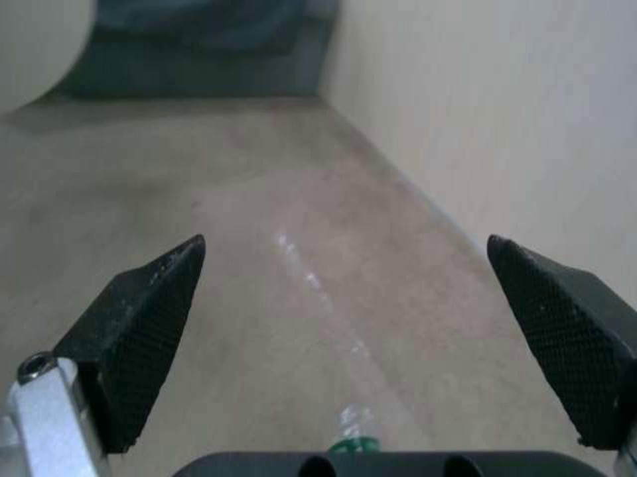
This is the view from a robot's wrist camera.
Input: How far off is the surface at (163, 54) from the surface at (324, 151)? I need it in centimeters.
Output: 37.9
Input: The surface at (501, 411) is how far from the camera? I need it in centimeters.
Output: 45.3
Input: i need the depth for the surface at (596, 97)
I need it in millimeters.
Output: 508
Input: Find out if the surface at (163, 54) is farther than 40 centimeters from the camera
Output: yes
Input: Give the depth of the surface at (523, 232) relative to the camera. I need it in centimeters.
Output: 62.9
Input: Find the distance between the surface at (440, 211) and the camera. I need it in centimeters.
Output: 76.6
